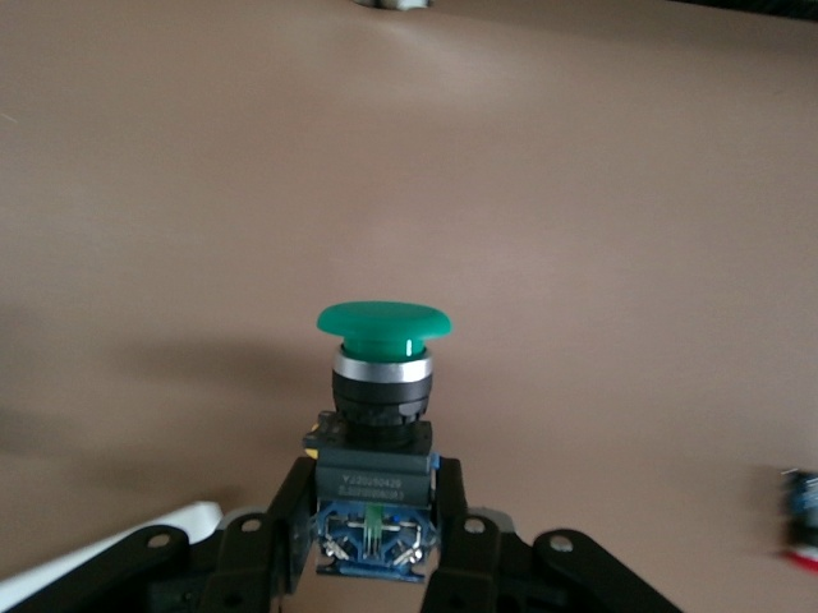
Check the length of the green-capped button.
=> 3.8 cm.
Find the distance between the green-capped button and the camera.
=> 14.6 cm.
